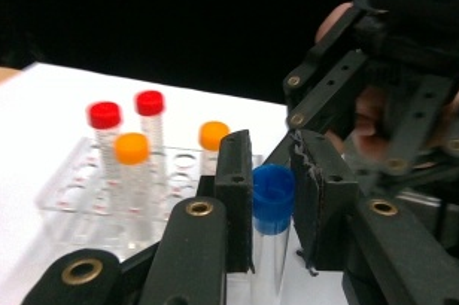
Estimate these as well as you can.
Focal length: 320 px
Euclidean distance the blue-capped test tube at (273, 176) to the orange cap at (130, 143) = 5 inches
